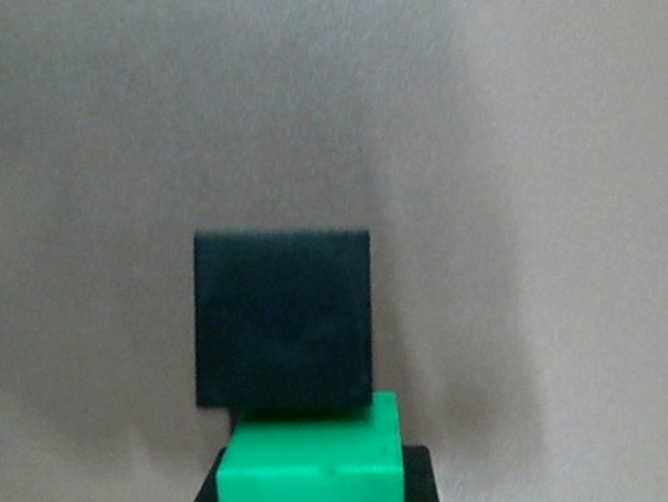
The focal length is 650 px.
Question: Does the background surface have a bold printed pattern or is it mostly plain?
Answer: It's mostly plain, with just a faint grainy look and some soft shadows.

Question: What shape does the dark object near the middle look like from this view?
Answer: It looks like a square from this view.

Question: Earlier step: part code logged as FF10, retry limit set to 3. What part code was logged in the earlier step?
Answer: The logged part code was FF10.

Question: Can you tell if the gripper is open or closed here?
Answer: No, the view doesn't show clearly whether it's open or closed.

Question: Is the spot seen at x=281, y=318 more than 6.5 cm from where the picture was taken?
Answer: yes

